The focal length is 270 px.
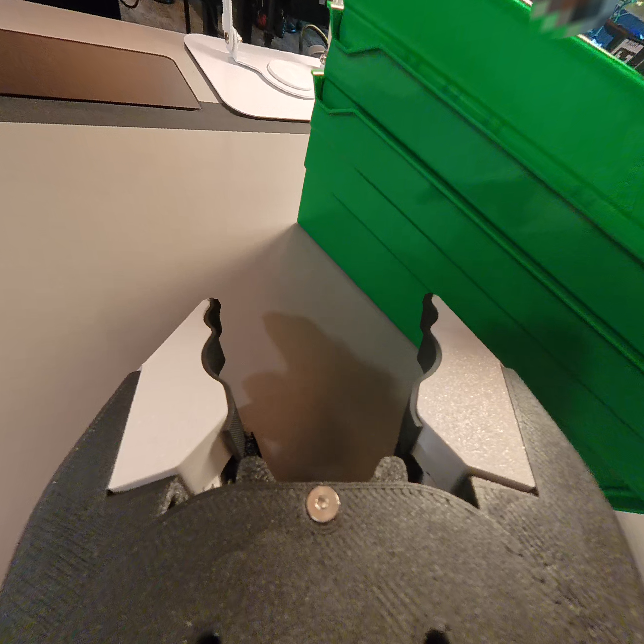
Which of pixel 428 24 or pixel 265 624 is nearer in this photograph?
pixel 265 624

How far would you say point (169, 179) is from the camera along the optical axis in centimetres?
21.2

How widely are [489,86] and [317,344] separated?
14.9 centimetres

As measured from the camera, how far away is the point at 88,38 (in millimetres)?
265

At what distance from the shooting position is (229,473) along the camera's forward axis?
0.13 metres

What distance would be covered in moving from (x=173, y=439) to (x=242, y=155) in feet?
0.88

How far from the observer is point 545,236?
0.378ft

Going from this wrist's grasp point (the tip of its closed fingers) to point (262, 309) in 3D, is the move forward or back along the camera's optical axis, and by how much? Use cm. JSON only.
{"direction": "forward", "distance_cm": 3.1}

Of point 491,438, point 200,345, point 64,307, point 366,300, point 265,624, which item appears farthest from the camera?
point 366,300

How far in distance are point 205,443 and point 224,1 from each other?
0.45m

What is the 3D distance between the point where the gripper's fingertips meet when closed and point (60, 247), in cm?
15.7

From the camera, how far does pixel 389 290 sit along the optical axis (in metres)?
0.20

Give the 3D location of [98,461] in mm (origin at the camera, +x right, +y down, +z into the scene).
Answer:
(-51, 32, 61)

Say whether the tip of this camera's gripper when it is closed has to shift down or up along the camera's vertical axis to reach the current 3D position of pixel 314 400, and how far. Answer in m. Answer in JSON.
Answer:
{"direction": "down", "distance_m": 0.064}

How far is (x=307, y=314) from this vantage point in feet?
0.64

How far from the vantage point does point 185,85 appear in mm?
281

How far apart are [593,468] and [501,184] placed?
0.547 feet

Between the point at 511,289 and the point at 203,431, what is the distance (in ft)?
0.48

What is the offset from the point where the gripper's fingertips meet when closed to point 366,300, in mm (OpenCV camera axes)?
(36, -2, 66)

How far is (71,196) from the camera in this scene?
17.7 centimetres

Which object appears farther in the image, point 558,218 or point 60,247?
point 60,247

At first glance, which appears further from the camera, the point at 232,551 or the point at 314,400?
the point at 314,400

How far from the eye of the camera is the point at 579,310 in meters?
0.12

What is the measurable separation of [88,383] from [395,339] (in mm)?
187

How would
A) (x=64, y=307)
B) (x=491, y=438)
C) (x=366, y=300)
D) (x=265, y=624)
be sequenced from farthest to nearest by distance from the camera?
(x=366, y=300), (x=64, y=307), (x=491, y=438), (x=265, y=624)

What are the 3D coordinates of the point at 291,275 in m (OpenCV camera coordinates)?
(-0.023, -0.035, 0.206)

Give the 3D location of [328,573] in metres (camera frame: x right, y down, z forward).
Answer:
(0.001, 0.039, 0.042)
